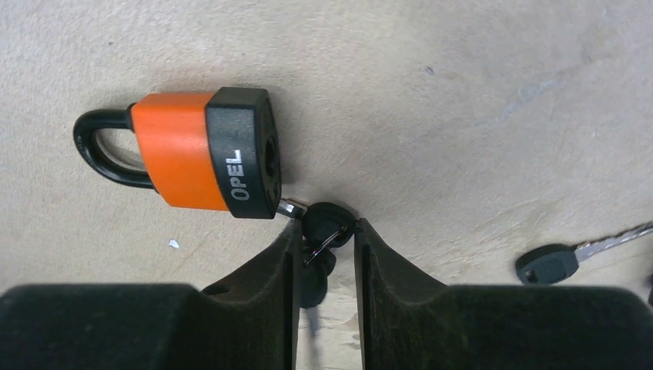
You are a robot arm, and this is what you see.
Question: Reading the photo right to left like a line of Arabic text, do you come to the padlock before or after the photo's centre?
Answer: after

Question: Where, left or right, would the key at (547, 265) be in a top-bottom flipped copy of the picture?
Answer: right

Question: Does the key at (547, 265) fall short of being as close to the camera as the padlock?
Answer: yes

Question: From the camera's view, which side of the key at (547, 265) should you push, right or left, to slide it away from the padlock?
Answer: left

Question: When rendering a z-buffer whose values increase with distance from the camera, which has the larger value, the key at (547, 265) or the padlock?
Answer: the key

